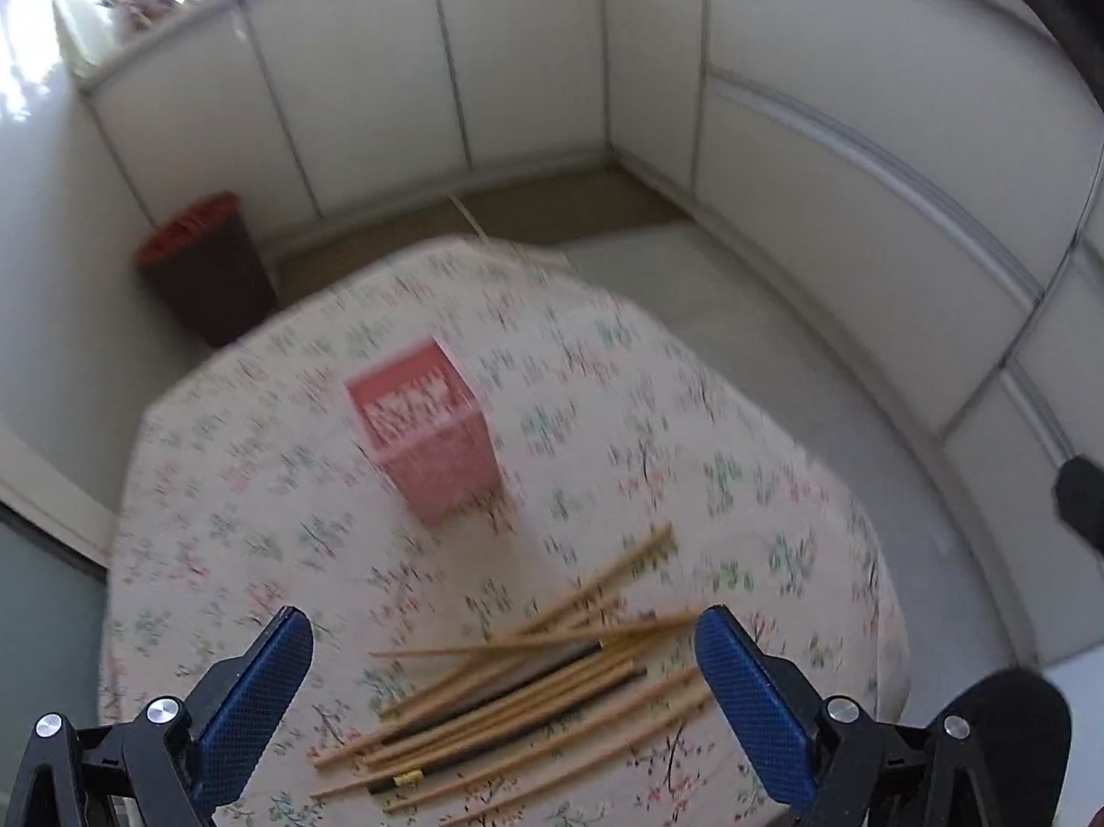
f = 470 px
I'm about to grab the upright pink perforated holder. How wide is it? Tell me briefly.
I'd put it at 2.6 inches.
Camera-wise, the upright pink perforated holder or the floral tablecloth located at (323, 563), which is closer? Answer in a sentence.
It looks like the upright pink perforated holder is nearer.
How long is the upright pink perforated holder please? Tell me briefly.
It measures roughly 4.4 inches.
